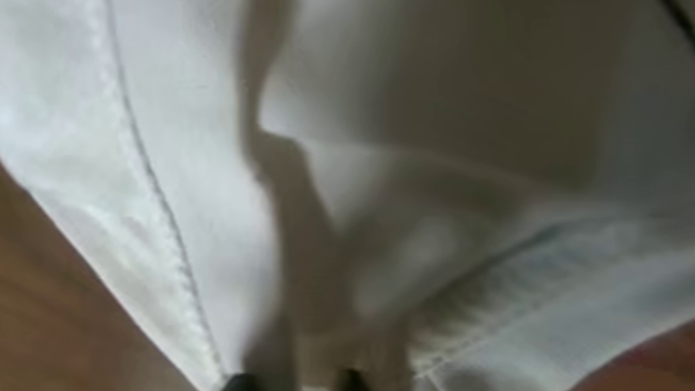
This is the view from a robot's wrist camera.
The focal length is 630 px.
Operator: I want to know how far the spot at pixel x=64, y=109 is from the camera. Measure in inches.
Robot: 4.7 inches
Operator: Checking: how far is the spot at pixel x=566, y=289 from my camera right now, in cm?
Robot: 12.5 centimetres
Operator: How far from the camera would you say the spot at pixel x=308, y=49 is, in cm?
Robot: 10.7 centimetres
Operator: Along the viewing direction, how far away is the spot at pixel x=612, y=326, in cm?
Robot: 13.3 centimetres
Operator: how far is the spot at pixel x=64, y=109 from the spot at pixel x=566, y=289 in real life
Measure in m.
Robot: 0.104 metres
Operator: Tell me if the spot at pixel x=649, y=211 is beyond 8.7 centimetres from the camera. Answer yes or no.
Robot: yes
